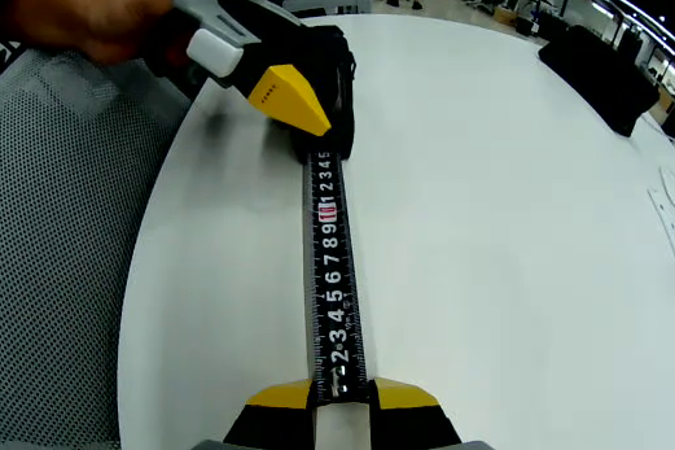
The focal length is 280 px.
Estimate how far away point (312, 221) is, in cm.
14.8
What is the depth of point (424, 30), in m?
0.33
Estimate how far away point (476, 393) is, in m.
0.12
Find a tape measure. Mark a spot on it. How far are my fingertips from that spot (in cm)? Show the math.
Where the fingertips would meet: at (343, 376), depth ~ 12.5 cm
Tape measure: at (340, 366), depth ~ 11.5 cm
Forward = object depth - fingertip depth = 11.5 - 12.5 = -1.0 cm
Right of the fingertips ~ -0.2 cm
Down from the fingertips ~ -1.1 cm
Total distance = sqrt(forward**2 + right**2 + down**2) = sqrt((-1.0)**2 + (-0.2)**2 + (-1.1)**2) = 1.5 cm
